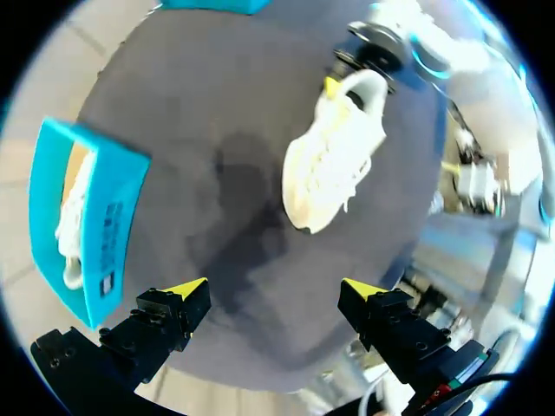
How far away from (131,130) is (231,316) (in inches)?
17.41

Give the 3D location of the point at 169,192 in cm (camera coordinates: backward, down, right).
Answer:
(-28.6, -3.4, -19.0)

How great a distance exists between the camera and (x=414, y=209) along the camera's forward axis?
0.368m

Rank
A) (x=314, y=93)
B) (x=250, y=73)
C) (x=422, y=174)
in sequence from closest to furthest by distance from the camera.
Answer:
(x=250, y=73), (x=314, y=93), (x=422, y=174)

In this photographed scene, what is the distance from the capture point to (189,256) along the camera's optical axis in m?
0.310

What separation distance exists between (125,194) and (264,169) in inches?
10.34

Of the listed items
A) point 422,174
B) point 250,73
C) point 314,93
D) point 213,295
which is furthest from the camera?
point 422,174

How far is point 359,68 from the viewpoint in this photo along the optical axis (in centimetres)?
22.9

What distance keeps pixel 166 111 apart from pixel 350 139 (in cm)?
31.8

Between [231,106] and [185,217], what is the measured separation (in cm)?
21.5

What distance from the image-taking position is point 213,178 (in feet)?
0.967

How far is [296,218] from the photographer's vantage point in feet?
0.886

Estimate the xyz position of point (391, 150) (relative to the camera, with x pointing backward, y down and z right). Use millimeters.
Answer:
(-335, -138, 257)

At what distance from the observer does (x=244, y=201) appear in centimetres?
30.9

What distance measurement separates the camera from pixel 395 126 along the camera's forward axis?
32.7 centimetres

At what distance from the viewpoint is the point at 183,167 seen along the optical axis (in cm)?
28.3

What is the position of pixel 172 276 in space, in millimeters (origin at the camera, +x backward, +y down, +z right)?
(-311, 129, -209)

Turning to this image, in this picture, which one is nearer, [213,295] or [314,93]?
[314,93]

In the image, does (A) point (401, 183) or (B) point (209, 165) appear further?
(A) point (401, 183)

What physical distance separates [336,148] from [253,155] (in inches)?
5.55

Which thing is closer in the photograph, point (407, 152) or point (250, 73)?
point (250, 73)

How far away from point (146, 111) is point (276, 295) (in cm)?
45.5

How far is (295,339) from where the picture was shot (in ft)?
1.246
